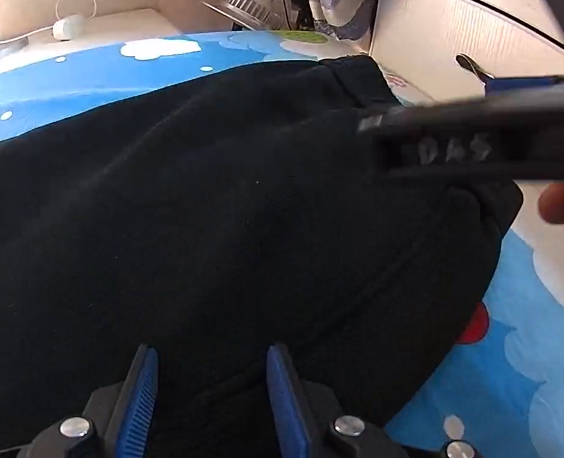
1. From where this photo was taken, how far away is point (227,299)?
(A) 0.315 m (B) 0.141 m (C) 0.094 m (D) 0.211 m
B
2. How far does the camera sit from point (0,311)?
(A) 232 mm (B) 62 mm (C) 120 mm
C
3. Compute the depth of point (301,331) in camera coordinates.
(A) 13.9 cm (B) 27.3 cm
A
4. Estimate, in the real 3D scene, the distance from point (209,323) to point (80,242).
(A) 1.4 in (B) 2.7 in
B
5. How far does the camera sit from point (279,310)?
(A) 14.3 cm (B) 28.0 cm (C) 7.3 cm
A
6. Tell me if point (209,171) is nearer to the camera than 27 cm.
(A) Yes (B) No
A
